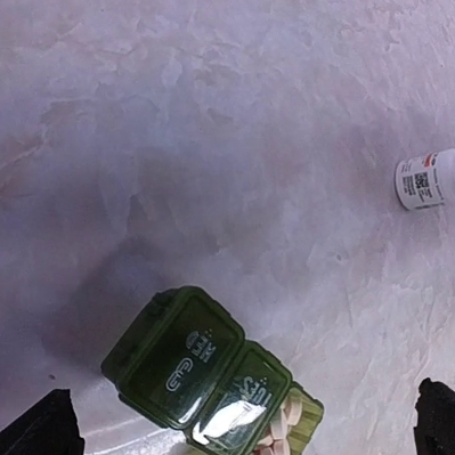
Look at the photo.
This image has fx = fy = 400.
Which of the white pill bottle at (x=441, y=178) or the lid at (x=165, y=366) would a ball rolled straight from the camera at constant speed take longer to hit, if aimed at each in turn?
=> the white pill bottle
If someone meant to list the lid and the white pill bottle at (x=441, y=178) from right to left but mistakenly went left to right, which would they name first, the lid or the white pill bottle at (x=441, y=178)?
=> the lid
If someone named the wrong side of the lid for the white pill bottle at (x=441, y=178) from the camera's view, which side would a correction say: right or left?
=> right
